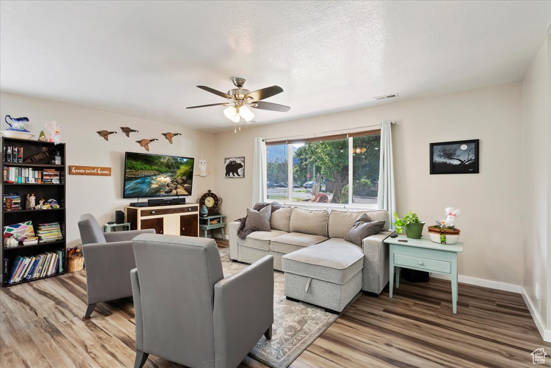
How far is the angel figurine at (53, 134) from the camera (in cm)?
374.4
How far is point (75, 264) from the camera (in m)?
3.932
